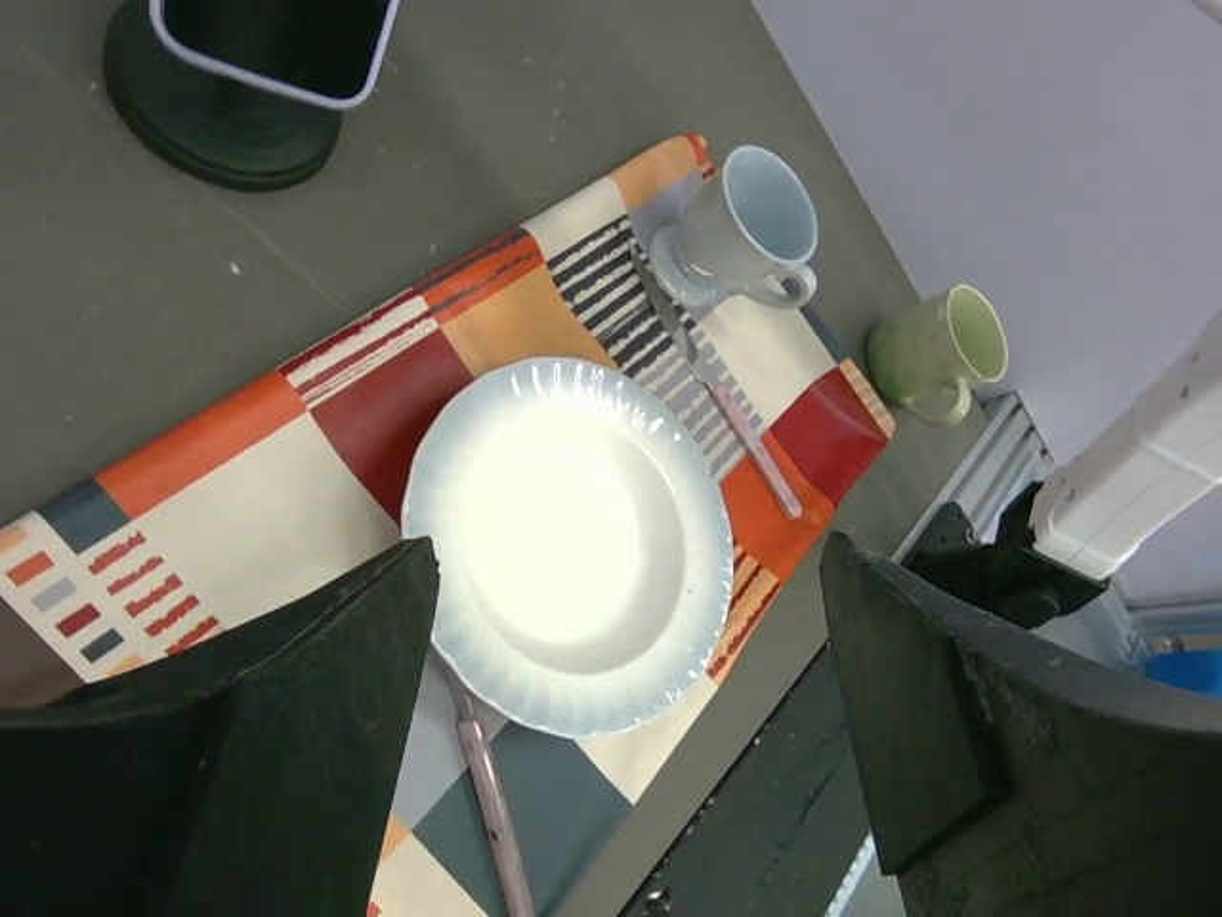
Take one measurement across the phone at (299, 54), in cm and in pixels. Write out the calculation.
Physical size ≈ 7.4 cm
Opposite edges: (174, 54), (382, 54)
Apparent size = 382 − 174 = 208 px
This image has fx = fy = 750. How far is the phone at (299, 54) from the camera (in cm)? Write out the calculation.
Distance = focal length × physical size / apparent size = 750 × 7.4 / 208 = 26.7 cm
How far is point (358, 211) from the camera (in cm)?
42.7
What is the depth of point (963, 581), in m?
0.573
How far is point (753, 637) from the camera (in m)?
0.513
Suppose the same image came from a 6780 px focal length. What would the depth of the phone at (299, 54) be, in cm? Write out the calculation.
Distance = focal length × physical size / apparent size = 6780 × 7.4 / 208 = 241.2 cm
